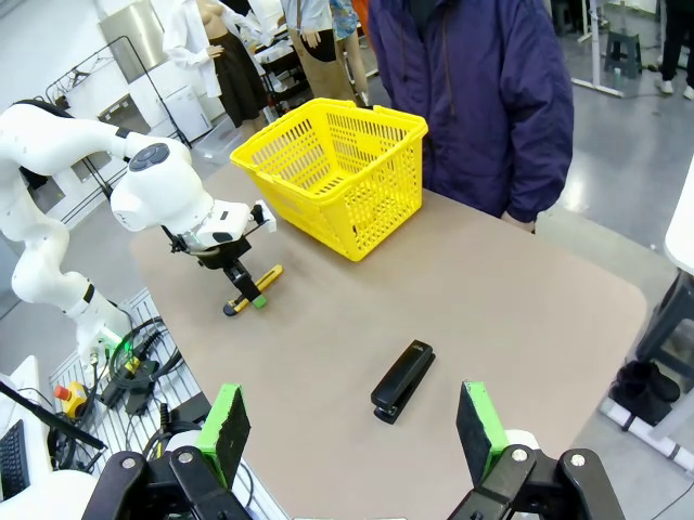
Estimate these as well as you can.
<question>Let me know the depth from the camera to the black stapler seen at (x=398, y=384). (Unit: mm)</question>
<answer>500</answer>
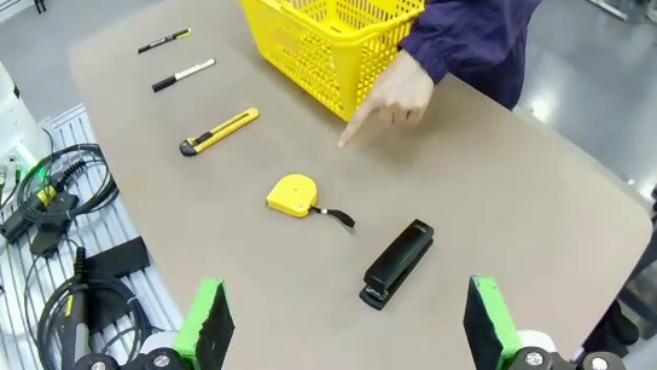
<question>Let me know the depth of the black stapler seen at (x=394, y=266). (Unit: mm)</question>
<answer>485</answer>
